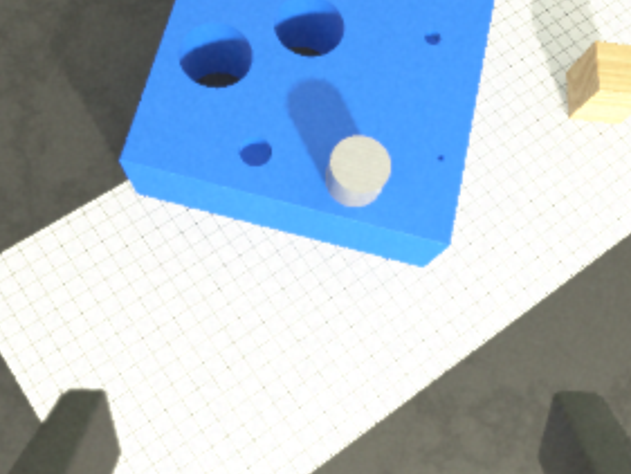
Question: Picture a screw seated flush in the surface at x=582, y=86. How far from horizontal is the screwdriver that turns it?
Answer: 0 deg

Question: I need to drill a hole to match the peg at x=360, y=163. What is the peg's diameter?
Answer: 33 millimetres

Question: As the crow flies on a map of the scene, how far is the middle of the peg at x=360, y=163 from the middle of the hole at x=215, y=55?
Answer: 110 millimetres

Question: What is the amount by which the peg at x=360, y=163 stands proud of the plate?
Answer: 22 millimetres

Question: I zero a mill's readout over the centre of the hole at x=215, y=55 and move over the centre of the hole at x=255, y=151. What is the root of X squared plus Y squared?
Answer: 65 millimetres

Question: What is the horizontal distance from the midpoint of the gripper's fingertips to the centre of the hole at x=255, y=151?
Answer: 147 millimetres

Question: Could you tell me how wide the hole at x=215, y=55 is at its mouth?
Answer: 43 millimetres

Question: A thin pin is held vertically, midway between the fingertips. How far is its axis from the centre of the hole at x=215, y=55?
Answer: 210 millimetres

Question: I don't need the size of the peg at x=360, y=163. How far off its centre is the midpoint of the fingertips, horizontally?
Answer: 137 millimetres

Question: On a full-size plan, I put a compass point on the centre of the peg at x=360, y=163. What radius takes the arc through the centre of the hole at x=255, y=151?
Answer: 58 millimetres

